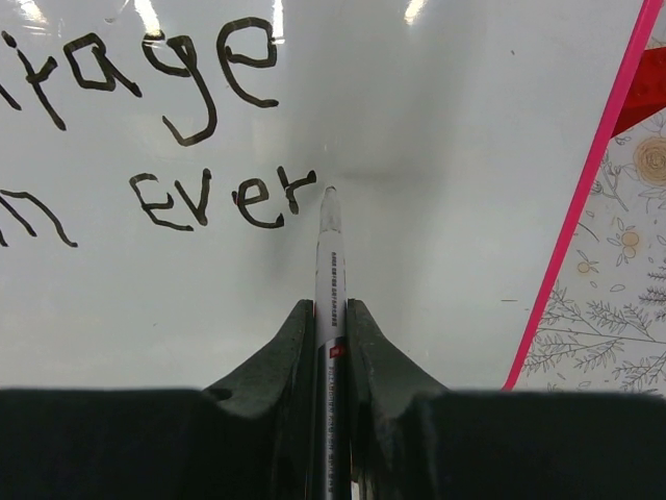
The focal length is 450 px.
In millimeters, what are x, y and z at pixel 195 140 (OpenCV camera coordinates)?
(-56, -45, 184)

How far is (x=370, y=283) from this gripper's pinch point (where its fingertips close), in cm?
8.9

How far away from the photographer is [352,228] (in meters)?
0.213

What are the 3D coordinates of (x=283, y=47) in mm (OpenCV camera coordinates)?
(-18, -73, 161)

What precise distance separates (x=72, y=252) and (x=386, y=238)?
15.5 centimetres

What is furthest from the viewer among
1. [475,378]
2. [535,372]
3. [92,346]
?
[535,372]

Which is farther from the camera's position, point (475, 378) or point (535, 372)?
point (535, 372)

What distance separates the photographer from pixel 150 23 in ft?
0.511

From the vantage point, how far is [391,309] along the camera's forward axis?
0.250 meters

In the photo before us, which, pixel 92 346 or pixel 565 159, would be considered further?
pixel 92 346

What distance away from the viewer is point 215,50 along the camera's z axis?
0.531 ft

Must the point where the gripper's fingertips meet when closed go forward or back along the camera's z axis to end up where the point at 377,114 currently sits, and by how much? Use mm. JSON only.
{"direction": "forward", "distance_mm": 29}

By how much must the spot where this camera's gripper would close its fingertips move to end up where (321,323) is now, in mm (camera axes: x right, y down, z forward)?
(-3, 0, -24)

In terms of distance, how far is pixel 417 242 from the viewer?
21.9 cm

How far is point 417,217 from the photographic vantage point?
0.688 feet

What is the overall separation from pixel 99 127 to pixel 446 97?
0.138 metres

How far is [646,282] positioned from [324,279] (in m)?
0.311

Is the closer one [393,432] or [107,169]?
[393,432]

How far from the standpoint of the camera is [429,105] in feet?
0.576

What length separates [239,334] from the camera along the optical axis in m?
0.261

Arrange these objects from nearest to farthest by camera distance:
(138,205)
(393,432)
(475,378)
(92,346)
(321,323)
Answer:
(393,432) < (321,323) < (138,205) < (92,346) < (475,378)

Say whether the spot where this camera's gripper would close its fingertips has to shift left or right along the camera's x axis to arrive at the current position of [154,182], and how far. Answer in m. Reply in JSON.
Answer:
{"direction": "left", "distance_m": 0.077}

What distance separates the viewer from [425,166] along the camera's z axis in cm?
19.3

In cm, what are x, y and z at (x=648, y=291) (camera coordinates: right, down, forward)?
(23.9, 3.1, 33.6)

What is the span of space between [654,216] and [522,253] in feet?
0.629

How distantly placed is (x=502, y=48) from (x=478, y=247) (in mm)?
93

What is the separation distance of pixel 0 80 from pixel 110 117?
0.131 ft
